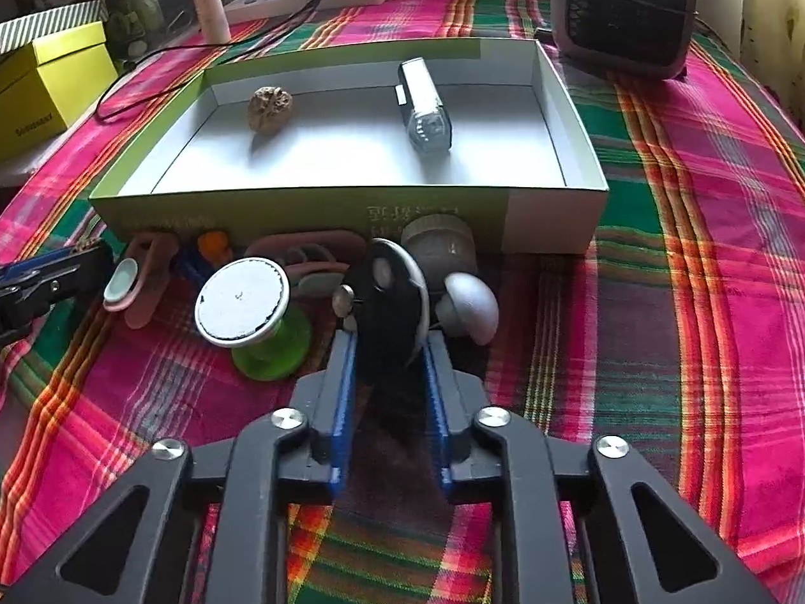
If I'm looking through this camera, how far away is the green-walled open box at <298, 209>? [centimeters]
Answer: Maybe 15 cm.
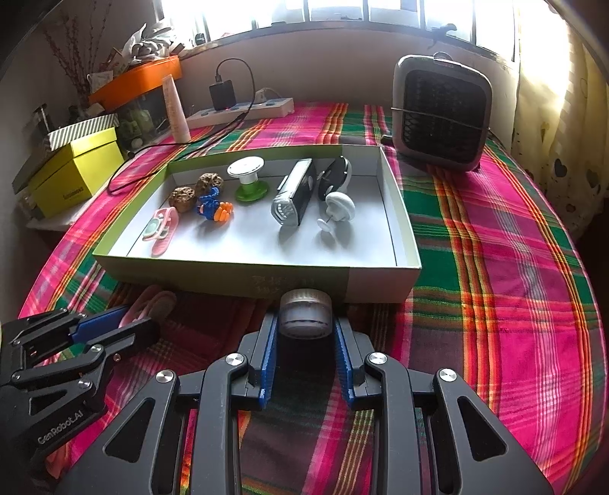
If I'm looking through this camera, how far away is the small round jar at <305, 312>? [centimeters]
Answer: Maybe 11 cm.
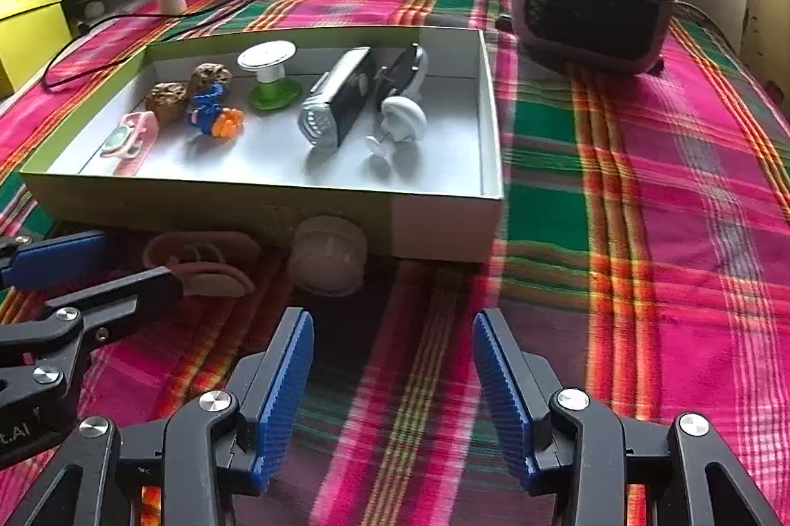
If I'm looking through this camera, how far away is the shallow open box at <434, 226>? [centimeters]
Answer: Maybe 15 cm.
